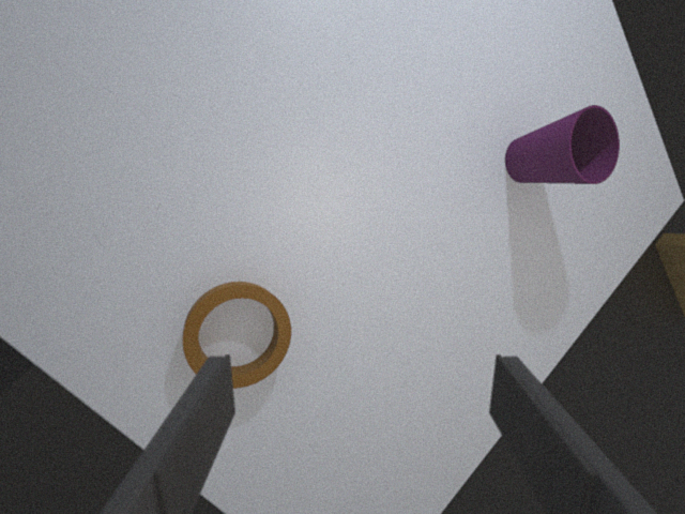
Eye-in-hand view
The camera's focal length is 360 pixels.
<question>Determine whether the cup located at x=553, y=150 is located at a distance greater than 20 cm from the camera. Return a boolean.</question>
<answer>True</answer>
<question>Determine whether the spot at x=442, y=414 is located at a distance greater than 90 cm from the camera. Return a boolean.</question>
<answer>False</answer>
<question>Determine whether the spot at x=48, y=78 is located at a distance greater than 60 cm from the camera. Return a boolean.</question>
<answer>False</answer>
<question>Determine whether the spot at x=481, y=439 is located at a distance greater than 110 cm from the camera. Return a boolean.</question>
<answer>False</answer>
